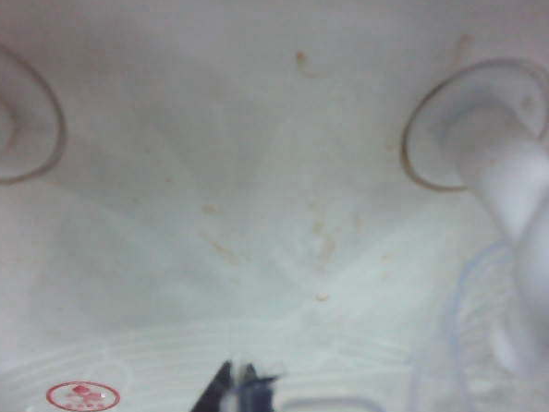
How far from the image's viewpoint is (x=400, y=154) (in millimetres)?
101

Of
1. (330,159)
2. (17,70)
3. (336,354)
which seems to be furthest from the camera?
(336,354)

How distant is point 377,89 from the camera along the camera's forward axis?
0.091 meters

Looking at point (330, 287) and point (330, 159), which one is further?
point (330, 287)

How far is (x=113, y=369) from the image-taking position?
5.55 inches

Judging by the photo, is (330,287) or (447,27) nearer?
(447,27)

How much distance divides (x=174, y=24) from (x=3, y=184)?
0.052m

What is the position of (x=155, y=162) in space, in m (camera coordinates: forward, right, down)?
(0.096, -0.027, -0.010)

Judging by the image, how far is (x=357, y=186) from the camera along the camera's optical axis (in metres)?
0.106

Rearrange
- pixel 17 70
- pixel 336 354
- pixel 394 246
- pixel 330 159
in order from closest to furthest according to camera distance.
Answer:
pixel 17 70, pixel 330 159, pixel 394 246, pixel 336 354

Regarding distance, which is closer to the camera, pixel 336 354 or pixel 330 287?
pixel 330 287

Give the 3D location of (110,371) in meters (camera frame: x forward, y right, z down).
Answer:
(0.142, -0.055, 0.056)

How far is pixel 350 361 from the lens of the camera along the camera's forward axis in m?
0.154

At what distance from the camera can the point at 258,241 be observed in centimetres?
11.4

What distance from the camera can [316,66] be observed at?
0.283 ft

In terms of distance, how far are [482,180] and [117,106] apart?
0.079 meters

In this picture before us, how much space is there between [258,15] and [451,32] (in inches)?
1.53

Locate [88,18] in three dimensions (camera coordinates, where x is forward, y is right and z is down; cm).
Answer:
(7.6, -3.4, -3.4)

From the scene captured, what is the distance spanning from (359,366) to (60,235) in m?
0.112

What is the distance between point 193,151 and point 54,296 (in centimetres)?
6.0

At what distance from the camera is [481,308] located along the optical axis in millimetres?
141

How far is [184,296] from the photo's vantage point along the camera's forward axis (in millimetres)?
124
